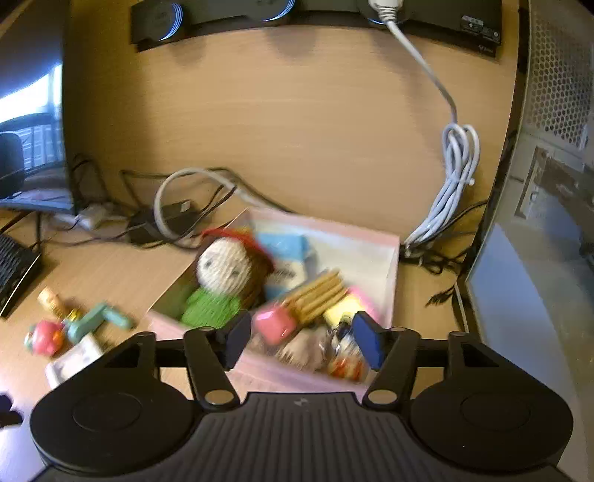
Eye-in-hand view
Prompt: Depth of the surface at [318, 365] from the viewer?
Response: Approx. 192 mm

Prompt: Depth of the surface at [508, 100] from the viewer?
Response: Approx. 218 mm

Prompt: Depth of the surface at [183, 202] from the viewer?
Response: Approx. 400 mm

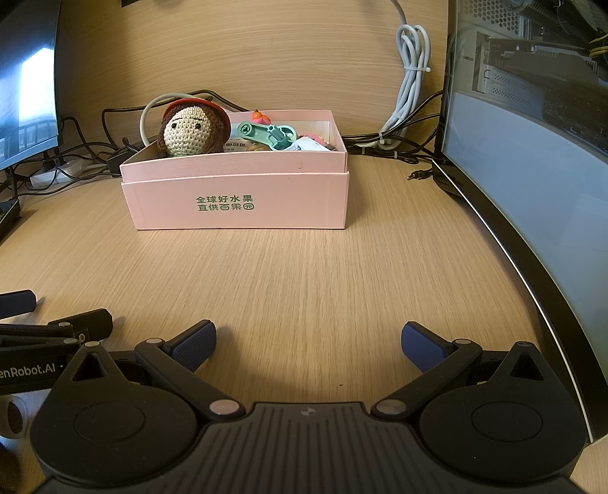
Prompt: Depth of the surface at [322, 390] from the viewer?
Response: Approx. 125 mm

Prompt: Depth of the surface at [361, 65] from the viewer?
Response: Approx. 316 mm

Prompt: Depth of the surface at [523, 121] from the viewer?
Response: Approx. 146 mm

